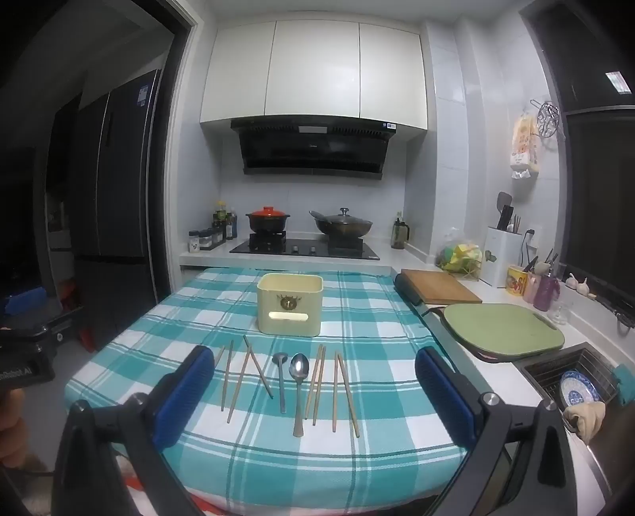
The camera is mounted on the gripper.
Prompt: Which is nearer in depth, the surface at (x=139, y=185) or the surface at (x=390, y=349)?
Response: the surface at (x=390, y=349)

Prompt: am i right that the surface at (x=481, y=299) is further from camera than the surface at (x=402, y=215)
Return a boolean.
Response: false

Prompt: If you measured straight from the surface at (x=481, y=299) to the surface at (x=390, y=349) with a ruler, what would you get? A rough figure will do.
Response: 18 inches

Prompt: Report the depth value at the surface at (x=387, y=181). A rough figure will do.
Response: 58 inches

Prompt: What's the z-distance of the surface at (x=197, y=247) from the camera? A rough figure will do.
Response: 45 inches

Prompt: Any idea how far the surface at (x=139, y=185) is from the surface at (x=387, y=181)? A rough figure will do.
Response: 58 inches

